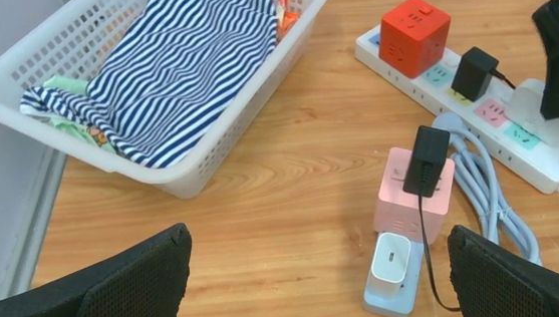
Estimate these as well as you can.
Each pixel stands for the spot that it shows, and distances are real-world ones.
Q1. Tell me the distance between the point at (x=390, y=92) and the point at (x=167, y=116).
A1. approx. 0.274 m

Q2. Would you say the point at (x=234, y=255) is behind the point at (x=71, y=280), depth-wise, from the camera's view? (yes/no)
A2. yes

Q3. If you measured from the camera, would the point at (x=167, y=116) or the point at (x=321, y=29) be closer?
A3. the point at (x=167, y=116)

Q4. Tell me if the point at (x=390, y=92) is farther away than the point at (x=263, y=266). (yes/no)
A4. yes

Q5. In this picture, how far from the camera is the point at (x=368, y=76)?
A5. approx. 0.567 m

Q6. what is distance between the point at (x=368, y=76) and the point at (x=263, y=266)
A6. approx. 0.288 m

